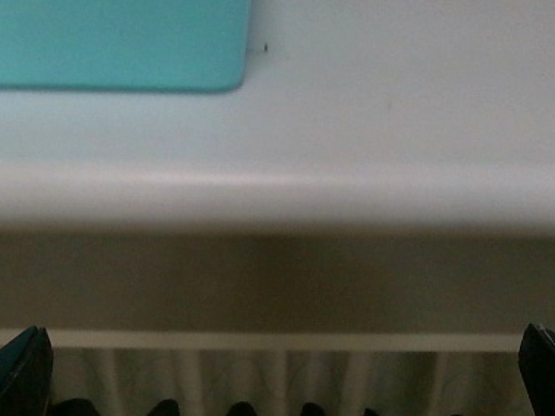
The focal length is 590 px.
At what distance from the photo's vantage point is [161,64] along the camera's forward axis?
10.30 inches

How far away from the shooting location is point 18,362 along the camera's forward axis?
84 mm

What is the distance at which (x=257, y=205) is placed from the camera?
8.47 inches

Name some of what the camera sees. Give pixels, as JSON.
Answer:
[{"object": "table", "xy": [459, 69]}]

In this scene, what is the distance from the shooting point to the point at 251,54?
0.32m

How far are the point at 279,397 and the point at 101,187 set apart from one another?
0.71m

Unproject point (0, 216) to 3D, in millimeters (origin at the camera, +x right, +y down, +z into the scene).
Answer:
(-102, 3, 206)

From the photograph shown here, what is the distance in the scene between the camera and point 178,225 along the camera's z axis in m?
0.22

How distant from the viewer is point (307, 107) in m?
0.27

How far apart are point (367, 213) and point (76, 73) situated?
5.70 inches

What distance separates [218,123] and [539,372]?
17.9 centimetres

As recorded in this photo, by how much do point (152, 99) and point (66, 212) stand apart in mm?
77

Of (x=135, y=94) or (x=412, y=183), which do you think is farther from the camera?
(x=135, y=94)

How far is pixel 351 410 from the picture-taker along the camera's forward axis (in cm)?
87.1

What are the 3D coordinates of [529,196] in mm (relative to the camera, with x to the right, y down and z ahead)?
(95, -4, 229)

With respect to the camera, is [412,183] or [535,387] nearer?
[535,387]

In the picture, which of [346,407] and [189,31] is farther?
[346,407]

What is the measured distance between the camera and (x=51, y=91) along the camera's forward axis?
26.2cm
